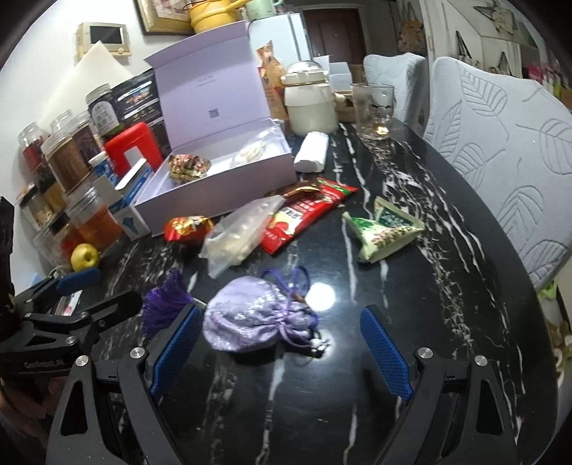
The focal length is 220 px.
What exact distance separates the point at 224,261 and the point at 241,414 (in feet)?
0.438

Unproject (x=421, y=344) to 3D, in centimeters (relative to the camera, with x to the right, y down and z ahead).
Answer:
(10.2, 7.3, 12.4)

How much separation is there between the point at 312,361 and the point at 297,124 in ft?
1.356

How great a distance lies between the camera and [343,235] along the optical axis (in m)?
0.216

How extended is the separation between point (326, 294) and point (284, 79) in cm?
40.7

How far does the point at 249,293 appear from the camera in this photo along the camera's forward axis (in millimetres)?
150

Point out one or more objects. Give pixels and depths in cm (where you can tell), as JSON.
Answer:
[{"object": "black marble desk", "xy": [438, 247], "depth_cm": 17.7}, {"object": "clear bag", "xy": [239, 236]}, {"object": "lilac drawstring pouch", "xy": [247, 318], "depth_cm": 13.9}, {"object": "lilac box", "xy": [228, 179], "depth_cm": 25.2}]

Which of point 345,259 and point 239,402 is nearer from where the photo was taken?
point 239,402

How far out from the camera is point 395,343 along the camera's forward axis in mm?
77

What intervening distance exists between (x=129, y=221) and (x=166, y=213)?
0.239 ft

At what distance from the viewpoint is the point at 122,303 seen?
0.368ft

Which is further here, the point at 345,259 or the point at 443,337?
the point at 345,259

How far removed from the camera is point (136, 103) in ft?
1.099

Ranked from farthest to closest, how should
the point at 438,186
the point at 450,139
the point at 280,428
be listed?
the point at 450,139, the point at 438,186, the point at 280,428

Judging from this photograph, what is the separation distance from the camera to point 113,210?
9.99 inches

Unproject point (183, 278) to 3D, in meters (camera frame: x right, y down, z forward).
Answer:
(-0.106, 0.038, 0.219)

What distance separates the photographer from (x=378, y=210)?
7.75 inches

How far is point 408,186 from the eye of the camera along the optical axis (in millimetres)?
251
